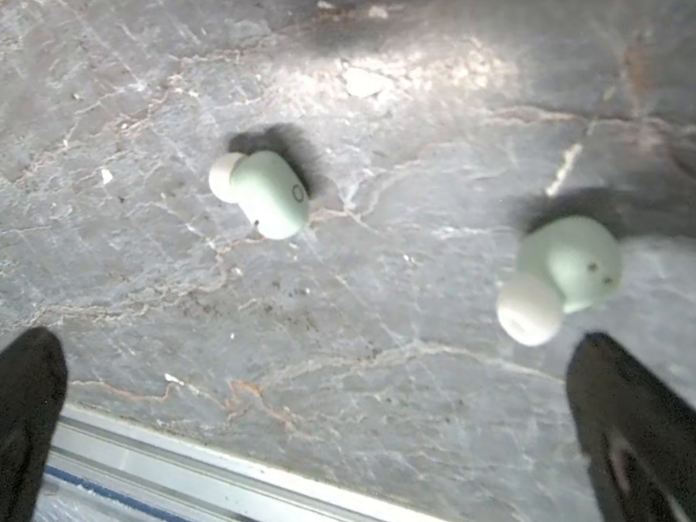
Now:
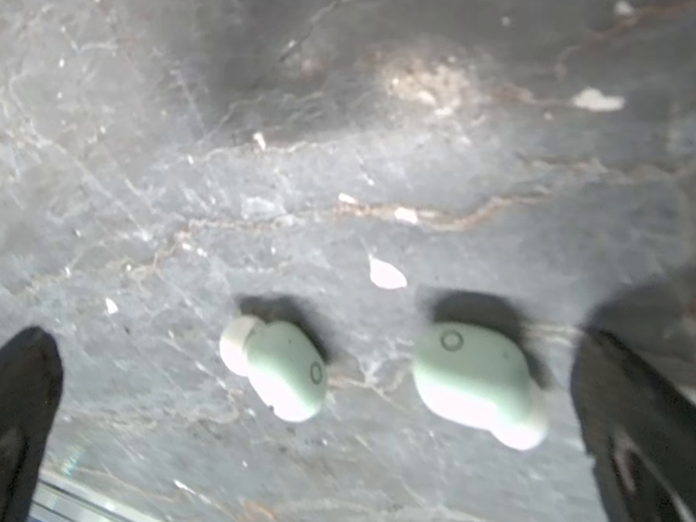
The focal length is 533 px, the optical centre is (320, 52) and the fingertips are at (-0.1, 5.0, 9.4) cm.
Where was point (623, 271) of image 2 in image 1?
[565, 33]
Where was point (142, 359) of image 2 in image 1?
[135, 231]
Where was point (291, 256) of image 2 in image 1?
[275, 80]
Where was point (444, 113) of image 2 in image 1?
out of view
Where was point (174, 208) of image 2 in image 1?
[168, 48]
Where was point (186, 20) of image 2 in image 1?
out of view
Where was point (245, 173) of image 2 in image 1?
out of view
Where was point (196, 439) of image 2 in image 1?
[186, 317]
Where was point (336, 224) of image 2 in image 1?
[315, 35]
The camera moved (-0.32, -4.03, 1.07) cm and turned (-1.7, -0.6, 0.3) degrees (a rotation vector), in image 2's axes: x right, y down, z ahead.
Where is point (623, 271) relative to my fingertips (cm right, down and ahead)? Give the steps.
Match in image 1: (565, 33)
Lens distortion: small
With the camera's turn undone = (565, 33) rotated by (1.7, 0.6, -0.3) degrees = (572, 16)
Parallax in y = 16 - 271 = -255 px
Pixels from centre = 16 - 52 = -36 px
Depth = (focal length * move down - pixels from centre * move ahead) / parallax = (533 * (-4.03) - (-36) * 1.07) / (-255) = (-2147.99 - (-38.52)) / (-255) = -2109.47 / (-255) = 8.3 cm
Right of the camera: about 4.7 cm
Down from the camera: about 3.2 cm
From the fingertips = (right, down, depth) - fingertips = (4.7, 3.2, 8.3) - (-0.1, 5.0, 9.4) = (4.8, -1.8, -1.1) cm
If I closed now, would that point be between the fingertips? no
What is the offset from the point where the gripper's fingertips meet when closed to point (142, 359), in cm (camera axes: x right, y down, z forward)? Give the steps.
Match in image 1: (135, 231)
Lens distortion: small
With the camera's turn undone = (135, 231) rotated by (1.7, 0.6, -0.3) degrees = (144, 214)
Parallax in y = 214 - 359 = -145 px
Pixels from centre = 214 - 52 = 162 px
Depth = (focal length * move down - pixels from centre * move ahead) / parallax = (533 * (-4.03) - 162 * 1.07) / (-145) = (-2147.99 - 173.34) / (-145) = -2321.33 / (-145) = 16.0 cm
Right of the camera: about -5.3 cm
Down from the camera: about 8.6 cm
From the fingertips = (right, down, depth) - fingertips = (-5.3, 8.6, 16.0) - (-0.1, 5.0, 9.4) = (-5.2, 3.6, 6.6) cm
If I closed now, would that point be between the fingertips? no
